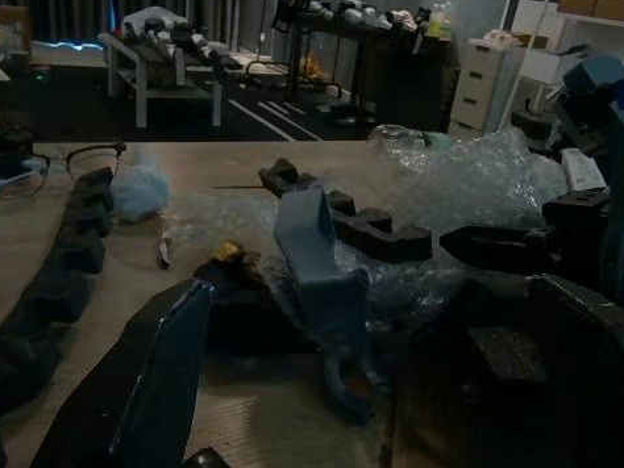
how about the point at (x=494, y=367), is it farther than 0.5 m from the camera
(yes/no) no
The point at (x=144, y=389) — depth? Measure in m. about 0.073 m
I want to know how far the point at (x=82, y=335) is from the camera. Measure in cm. about 30.9 cm
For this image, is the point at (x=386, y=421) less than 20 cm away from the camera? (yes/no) no
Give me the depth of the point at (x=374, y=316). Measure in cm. about 31.2 cm
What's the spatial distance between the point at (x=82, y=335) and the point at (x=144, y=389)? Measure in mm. about 261 mm
